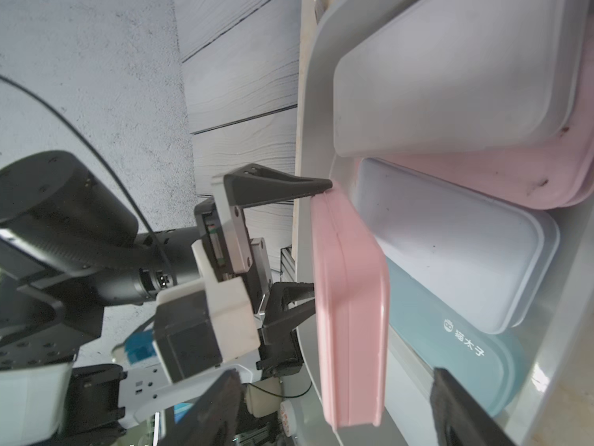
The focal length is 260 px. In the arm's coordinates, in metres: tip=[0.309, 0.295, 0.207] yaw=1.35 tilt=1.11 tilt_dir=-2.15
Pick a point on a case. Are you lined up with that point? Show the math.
Case: pixel (348, 300)
Going straight down, the gripper lands at: (517, 306)
Gap right in the image ≈ -0.015 m
Gap up in the image ≈ 0.017 m
Image right, in the arm's axes = (cos(yaw), sin(yaw)) = (cos(1.35), sin(1.35)) = (0.219, 0.976)
Image up, in the arm's axes = (-sin(yaw), cos(yaw)) = (-0.976, 0.219)
Move = gap right × image right + gap up × image up = -0.015 × (0.219, 0.976) + 0.017 × (-0.976, 0.219) = (-0.020, -0.011) m
Target = tip + move = (0.309, 0.295) + (-0.020, -0.011) = (0.289, 0.284) m
Distance to move = √((-0.020)² + (-0.011)²) = 0.023 m
Lined up (within 0.02 m)? 0.023 ≥ 0.02, so no
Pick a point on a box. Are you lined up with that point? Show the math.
Box: pixel (314, 95)
Going straight down, the gripper lands at: (517, 306)
Gap right in the image ≈ -0.248 m
Gap up in the image ≈ 0.165 m
Image right, in the arm's axes = (cos(yaw), sin(yaw)) = (cos(1.35), sin(1.35)) = (0.219, 0.976)
Image up, in the arm's axes = (-sin(yaw), cos(yaw)) = (-0.976, 0.219)
Move = gap right × image right + gap up × image up = -0.248 × (0.219, 0.976) + 0.165 × (-0.976, 0.219) = (-0.215, -0.206) m
Target = tip + move = (0.309, 0.295) + (-0.215, -0.206) = (0.094, 0.089) m
Distance to move = √((-0.215)² + (-0.206)²) = 0.298 m
Lined up (within 0.02 m)? 0.298 ≥ 0.02, so no
